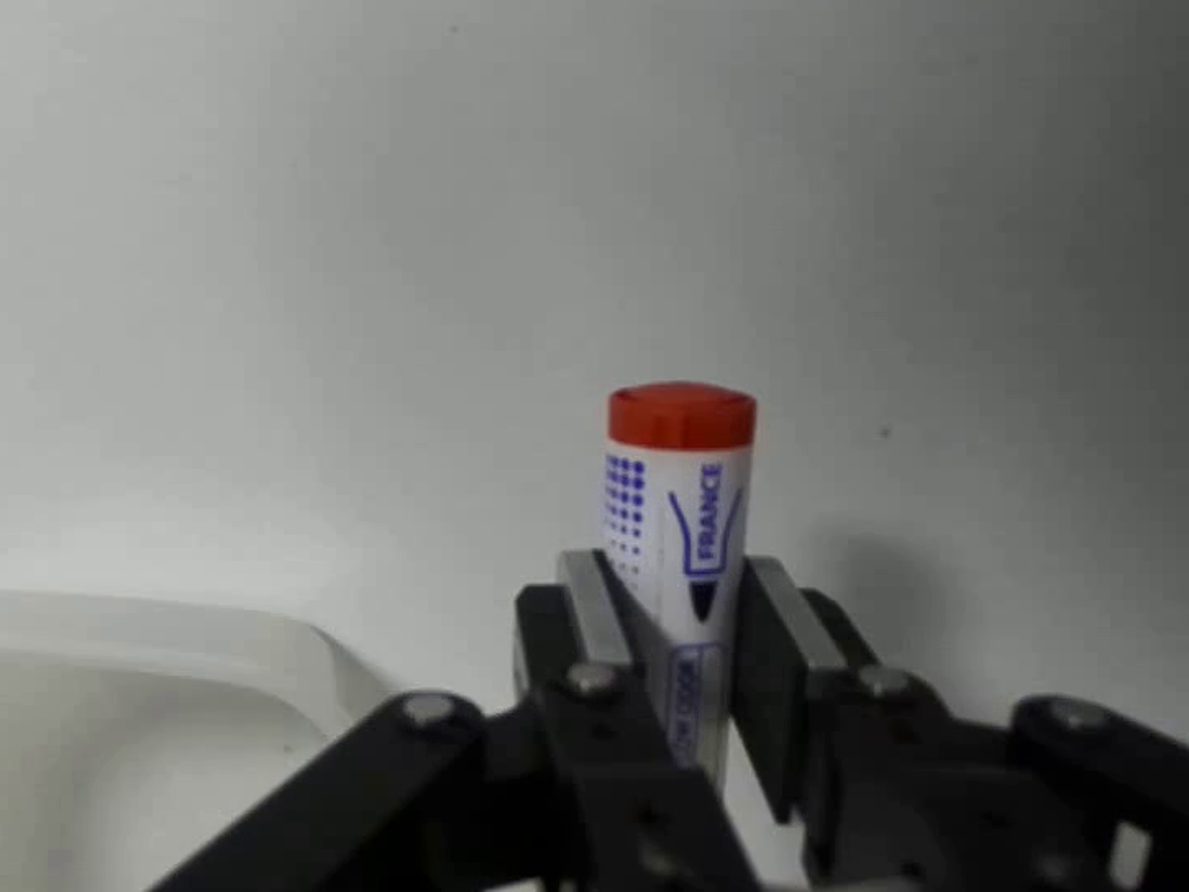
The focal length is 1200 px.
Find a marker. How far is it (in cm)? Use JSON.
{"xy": [674, 509], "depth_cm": 15.8}
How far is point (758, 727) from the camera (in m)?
0.149
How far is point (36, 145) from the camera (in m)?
0.213
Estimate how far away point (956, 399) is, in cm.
22.7
